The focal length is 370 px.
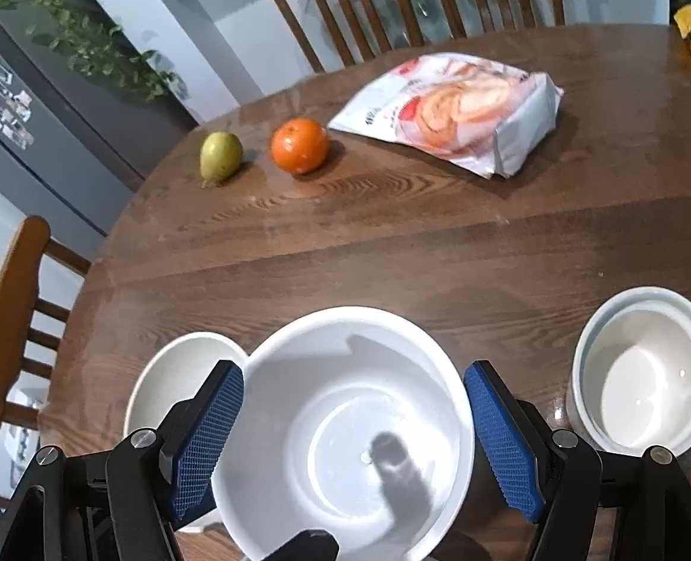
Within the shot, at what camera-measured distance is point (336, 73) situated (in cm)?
47.3

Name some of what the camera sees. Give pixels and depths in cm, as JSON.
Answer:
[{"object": "smaller white bowl", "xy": [646, 379], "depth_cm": 15.4}]

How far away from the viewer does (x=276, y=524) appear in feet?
0.439

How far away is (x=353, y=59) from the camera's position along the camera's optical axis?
0.997 m

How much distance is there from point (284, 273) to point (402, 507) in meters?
0.222

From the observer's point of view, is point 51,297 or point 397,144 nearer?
point 397,144

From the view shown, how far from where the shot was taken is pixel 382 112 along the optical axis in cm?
32.8

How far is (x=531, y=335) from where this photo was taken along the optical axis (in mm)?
205

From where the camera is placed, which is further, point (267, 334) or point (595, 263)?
point (267, 334)

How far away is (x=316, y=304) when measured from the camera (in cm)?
28.5

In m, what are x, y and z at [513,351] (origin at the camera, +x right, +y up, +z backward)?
(0.103, -0.044, -0.206)

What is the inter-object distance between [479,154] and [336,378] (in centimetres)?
18.9

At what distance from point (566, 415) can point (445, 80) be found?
29.5 cm

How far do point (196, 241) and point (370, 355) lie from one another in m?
0.316

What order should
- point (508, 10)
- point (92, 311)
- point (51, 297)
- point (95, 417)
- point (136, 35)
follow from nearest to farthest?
point (95, 417)
point (92, 311)
point (508, 10)
point (136, 35)
point (51, 297)

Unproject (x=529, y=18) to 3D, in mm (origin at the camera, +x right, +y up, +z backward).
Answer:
(534, 759, -758)

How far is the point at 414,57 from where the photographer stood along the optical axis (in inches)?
16.26

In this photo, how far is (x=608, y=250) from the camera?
8.05 inches
